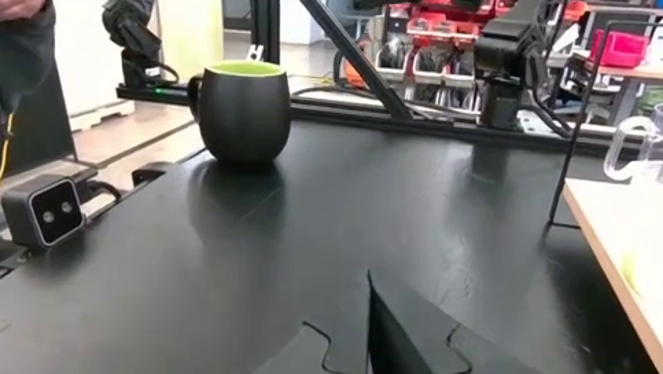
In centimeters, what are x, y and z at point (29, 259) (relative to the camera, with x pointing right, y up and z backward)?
(-22.3, -5.3, -32.2)

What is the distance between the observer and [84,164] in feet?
8.411

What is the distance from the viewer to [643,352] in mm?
265

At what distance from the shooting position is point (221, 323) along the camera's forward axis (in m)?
0.274

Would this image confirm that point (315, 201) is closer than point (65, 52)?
Yes

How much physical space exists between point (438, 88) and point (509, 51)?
1.484 m

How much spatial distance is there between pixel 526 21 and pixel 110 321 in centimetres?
58.0

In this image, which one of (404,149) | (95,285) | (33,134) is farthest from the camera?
(33,134)

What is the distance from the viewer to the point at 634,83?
6.988 ft

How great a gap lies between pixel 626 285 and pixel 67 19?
322.1 centimetres

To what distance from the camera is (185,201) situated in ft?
1.375

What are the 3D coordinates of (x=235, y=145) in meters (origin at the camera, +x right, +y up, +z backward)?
(-0.098, 0.042, -0.461)

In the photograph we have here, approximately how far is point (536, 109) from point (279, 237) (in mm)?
452

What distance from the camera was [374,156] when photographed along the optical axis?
1.809ft

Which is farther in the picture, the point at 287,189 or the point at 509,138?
the point at 509,138

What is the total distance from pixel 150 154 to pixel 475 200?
2610mm

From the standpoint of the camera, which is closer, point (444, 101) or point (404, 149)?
point (404, 149)

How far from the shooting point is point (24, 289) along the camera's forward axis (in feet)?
0.951

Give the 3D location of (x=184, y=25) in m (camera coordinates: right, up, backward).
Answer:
(-1.111, 1.216, -3.423)

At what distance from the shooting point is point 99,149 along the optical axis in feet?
9.140

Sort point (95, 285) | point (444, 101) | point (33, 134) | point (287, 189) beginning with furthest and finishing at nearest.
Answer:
point (33, 134), point (444, 101), point (287, 189), point (95, 285)

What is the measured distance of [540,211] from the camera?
1.430 feet

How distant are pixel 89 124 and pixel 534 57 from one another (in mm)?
3138
